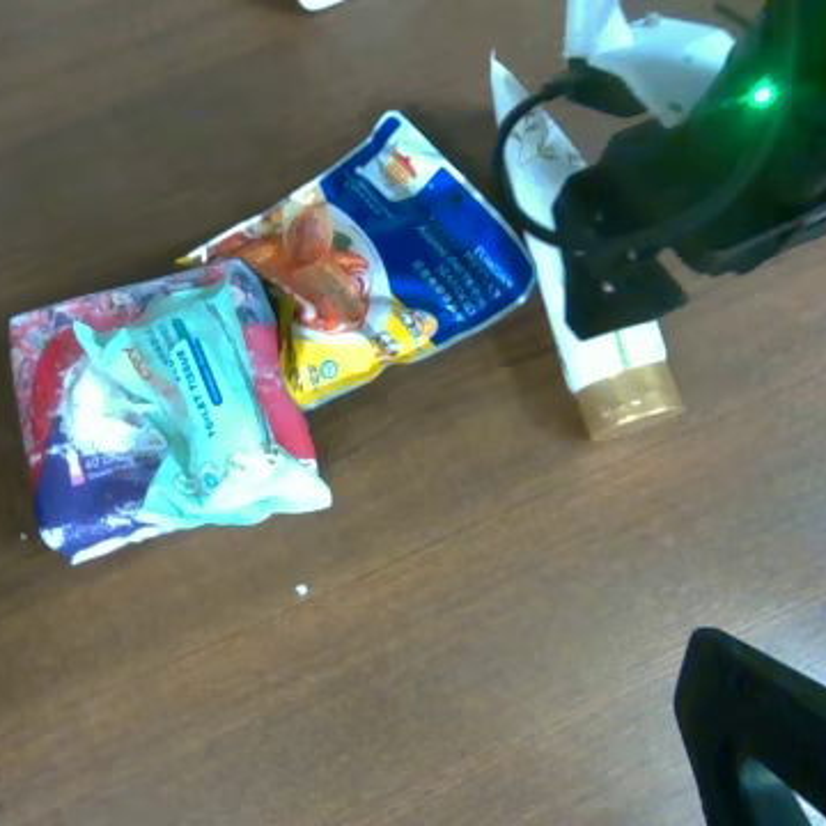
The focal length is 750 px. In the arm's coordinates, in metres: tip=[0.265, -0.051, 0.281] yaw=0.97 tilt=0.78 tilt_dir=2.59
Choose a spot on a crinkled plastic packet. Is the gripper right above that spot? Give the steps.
Crinkled plastic packet: at (388, 253)
Going straight down, the gripper lands at: (339, 667)
Gap right in the image ~ 0.028 m
Gap up in the image ~ 0.219 m
Image right, in the arm's axes = (cos(yaw), sin(yaw)) = (cos(0.97), sin(0.97)) = (0.565, 0.825)
Image up, in the arm's axes = (-sin(yaw), cos(yaw)) = (-0.825, 0.565)
Move = gap right * image right + gap up * image up = 0.028 * (0.565, 0.825) + 0.219 * (-0.825, 0.565) = (-0.165, 0.147) m
Goal = tip + move = (0.265, -0.051) + (-0.165, 0.147) = (0.100, 0.096) m
Distance to move = sqrt((-0.165)**2 + 0.147**2) = 0.221 m
Lined up (within 0.02 m)? 0.221 >= 0.02, so no
